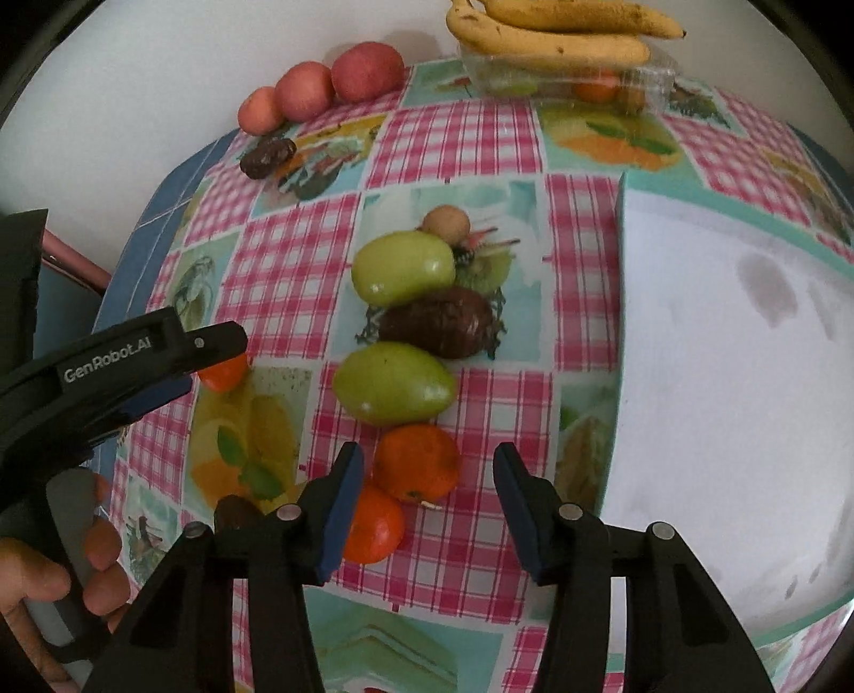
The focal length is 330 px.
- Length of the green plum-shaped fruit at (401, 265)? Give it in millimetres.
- 50 mm.
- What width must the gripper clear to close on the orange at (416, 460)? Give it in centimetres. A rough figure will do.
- 3 cm.
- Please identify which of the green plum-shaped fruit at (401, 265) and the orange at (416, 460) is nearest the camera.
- The orange.
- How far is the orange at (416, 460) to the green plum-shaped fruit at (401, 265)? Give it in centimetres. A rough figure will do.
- 9 cm.
